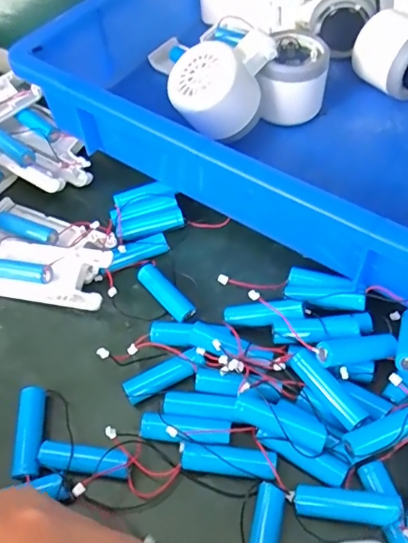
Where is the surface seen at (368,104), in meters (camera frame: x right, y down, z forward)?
(0.138, -0.141, 0.426)

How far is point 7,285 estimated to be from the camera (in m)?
0.361

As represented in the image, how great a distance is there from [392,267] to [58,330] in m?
0.218

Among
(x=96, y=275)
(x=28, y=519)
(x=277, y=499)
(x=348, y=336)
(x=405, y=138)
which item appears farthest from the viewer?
(x=405, y=138)

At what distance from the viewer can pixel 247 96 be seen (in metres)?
0.368

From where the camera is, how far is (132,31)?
0.457 metres

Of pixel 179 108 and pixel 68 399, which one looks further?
pixel 179 108

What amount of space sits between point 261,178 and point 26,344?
187 millimetres

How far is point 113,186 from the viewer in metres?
0.406

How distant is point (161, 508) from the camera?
0.916 ft

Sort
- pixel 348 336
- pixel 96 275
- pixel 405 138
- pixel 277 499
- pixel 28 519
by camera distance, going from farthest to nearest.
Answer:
pixel 405 138 → pixel 96 275 → pixel 348 336 → pixel 277 499 → pixel 28 519

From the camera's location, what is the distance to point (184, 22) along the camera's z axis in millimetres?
505

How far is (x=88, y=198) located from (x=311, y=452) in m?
0.259

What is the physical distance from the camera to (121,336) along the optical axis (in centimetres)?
33.2

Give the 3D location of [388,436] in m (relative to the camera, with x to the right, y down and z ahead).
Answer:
(0.095, 0.085, 0.263)

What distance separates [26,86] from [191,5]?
18.1cm

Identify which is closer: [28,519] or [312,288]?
[28,519]

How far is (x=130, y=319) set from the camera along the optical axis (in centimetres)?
34.1

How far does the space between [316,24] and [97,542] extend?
42.9 centimetres

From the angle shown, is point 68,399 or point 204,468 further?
point 68,399

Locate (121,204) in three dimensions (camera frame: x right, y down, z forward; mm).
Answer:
(-61, -50, 381)

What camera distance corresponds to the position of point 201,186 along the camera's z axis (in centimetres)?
38.3

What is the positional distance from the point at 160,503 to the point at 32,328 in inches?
5.64
